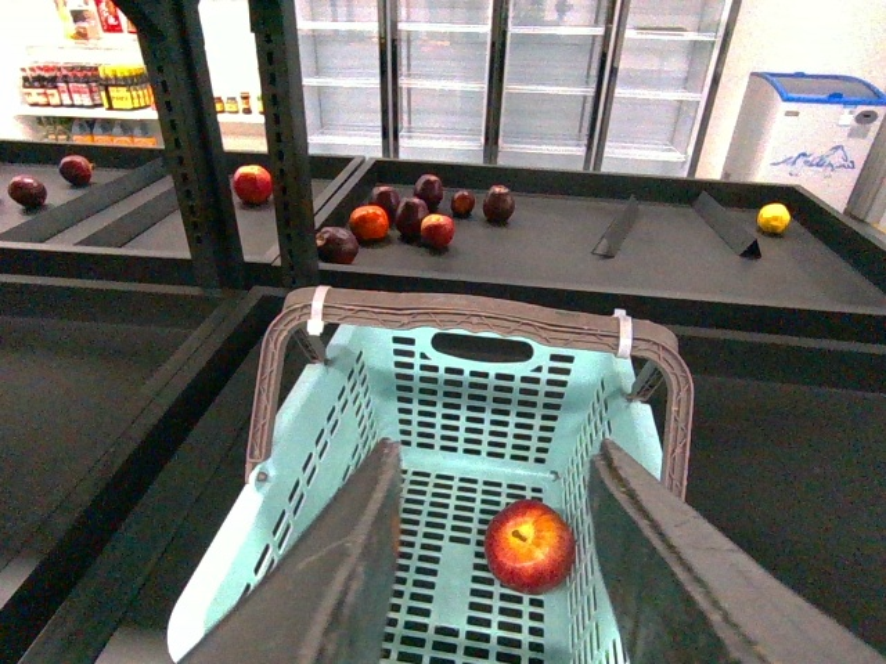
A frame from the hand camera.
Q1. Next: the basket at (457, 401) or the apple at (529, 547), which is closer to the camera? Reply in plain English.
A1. That would be the apple.

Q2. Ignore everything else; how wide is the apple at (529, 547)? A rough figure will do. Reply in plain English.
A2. Just about 81 millimeters.

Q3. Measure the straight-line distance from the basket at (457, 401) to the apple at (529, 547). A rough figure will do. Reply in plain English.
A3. Roughly 166 millimeters.

